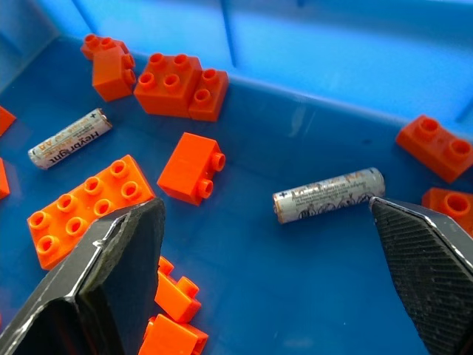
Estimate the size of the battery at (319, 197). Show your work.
Actual span ≈ 4.8 cm
Opposite edges: (274, 209), (383, 180)
Span in pixels = √((383 − 274)² + (209 − 180)²) = 113 px
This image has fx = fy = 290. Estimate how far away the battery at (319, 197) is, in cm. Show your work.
Distance = focal length × actual span ÷ span in pixels = 290 × 4.8 ÷ 113 = 12.3 cm
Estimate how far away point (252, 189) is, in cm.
14.5
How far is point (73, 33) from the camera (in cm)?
22.1
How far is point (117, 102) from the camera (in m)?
0.189
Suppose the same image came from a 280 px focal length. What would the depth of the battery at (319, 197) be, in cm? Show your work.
Distance = focal length × actual span ÷ span in pixels = 280 × 4.8 ÷ 113 = 11.9 cm
